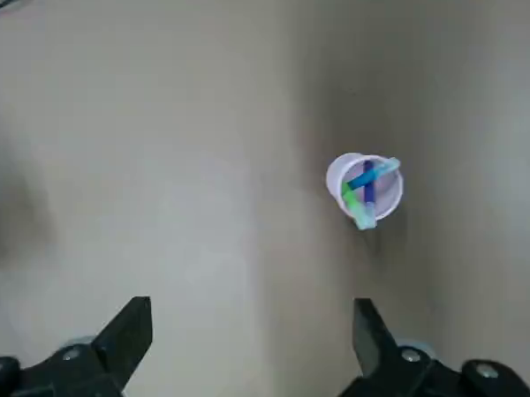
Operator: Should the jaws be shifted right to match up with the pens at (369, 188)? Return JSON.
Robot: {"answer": true}
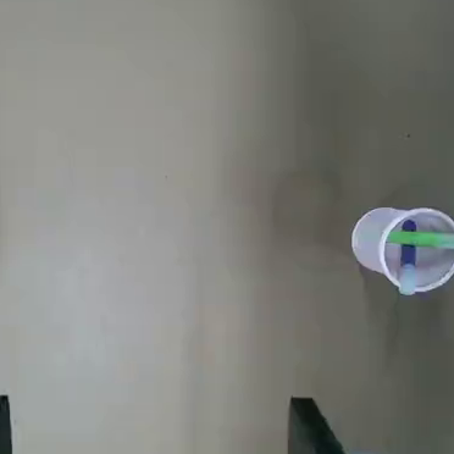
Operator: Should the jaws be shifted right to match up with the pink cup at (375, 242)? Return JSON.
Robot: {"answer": true}
